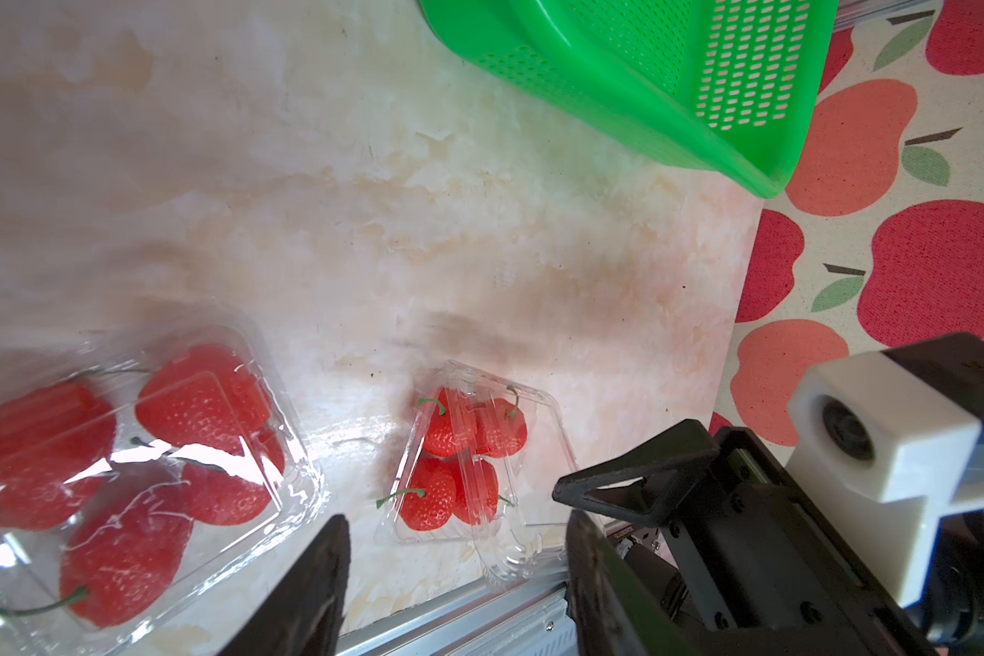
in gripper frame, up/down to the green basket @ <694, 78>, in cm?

Shift 12.5 cm up to line up.

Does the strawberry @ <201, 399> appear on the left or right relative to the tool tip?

Pretty sure it's left.

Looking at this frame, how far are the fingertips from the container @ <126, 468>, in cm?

roughly 12.5 cm

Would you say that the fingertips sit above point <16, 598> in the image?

Yes.

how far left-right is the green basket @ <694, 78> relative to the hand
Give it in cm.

23.3 cm right.

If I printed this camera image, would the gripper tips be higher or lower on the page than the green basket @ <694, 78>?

The gripper tips are lower in the camera image.

